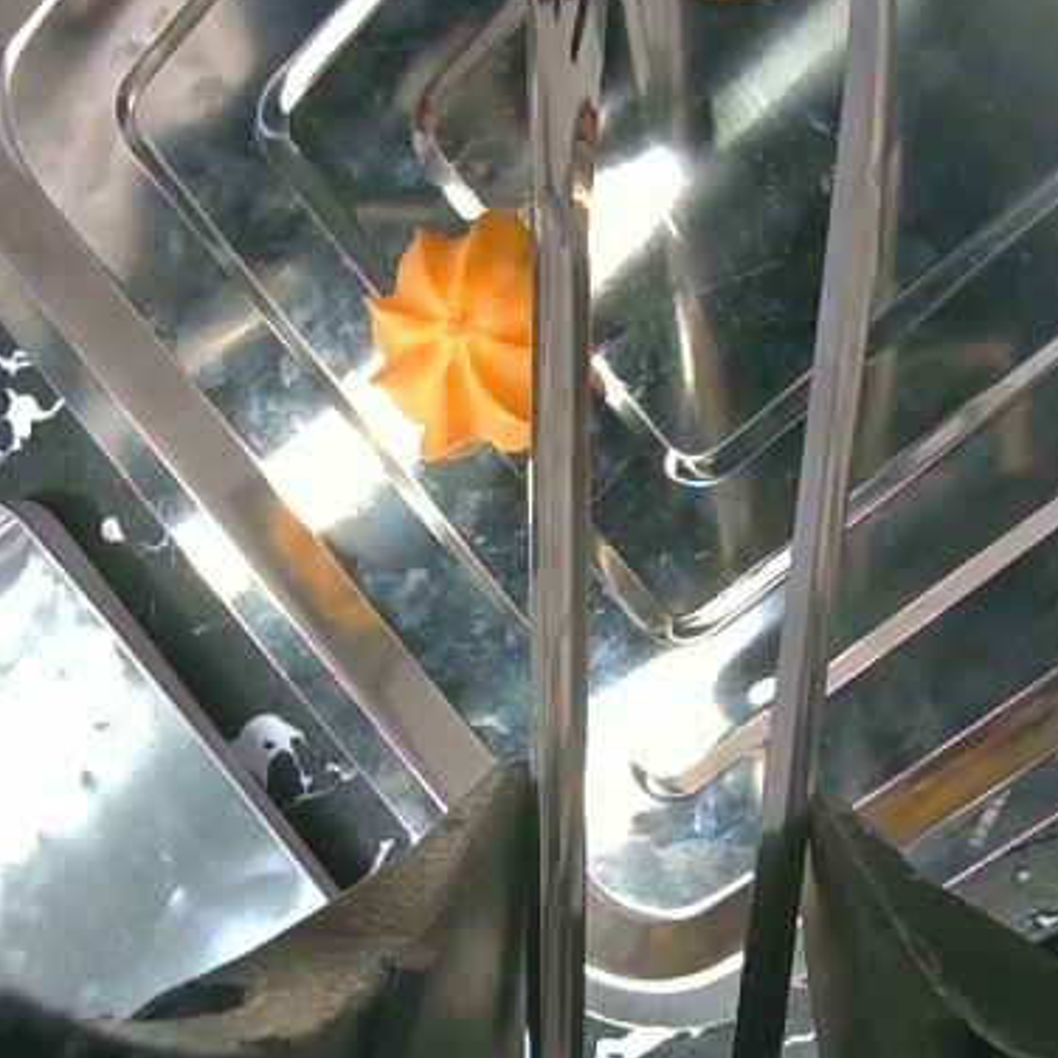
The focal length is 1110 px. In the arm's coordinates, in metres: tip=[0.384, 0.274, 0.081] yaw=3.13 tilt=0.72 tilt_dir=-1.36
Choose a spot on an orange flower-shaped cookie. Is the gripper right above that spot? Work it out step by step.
Orange flower-shaped cookie: pixel (451, 333)
Spot straight below the gripper: (741, 709)
Gap right in the image ≈ -0.050 m
Gap up in the image ≈ 0.070 m
Image right, in the arm's axes = (cos(yaw), sin(yaw)) = (cos(3.13), sin(3.13)) = (-1.000, 0.012)
Image up, in the arm's axes = (-sin(yaw), cos(yaw)) = (-0.012, -1.000)
Move = gap right * image right + gap up * image up = -0.050 * (-1.000, 0.012) + 0.070 * (-0.012, -1.000) = (0.049, -0.071) m
New position = tip + move = (0.384, 0.274) + (0.049, -0.071) = (0.433, 0.203) m
Length of the move = sqrt(0.049^2 + (-0.071)^2) = 0.086 m
Lined up (within 0.02 m)? 0.086 >= 0.02, so no
